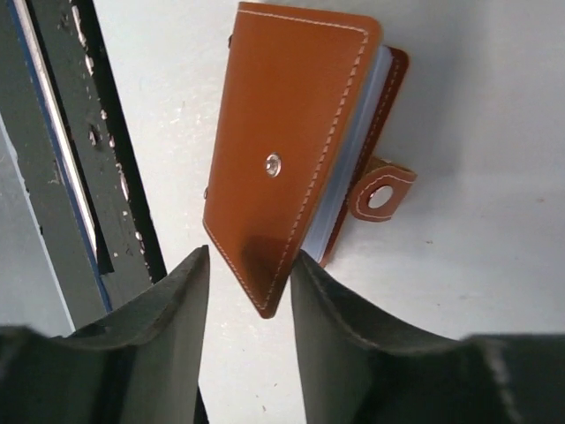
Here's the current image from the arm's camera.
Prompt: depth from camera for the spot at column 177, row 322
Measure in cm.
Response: About 7.9 cm.

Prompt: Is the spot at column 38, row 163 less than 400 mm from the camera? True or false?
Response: True.

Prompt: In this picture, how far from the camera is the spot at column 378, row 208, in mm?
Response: About 145 mm.

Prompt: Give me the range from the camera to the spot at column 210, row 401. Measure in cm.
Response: About 26.9 cm.

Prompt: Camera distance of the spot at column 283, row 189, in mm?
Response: About 135 mm.

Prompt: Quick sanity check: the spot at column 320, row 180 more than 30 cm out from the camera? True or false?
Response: False.

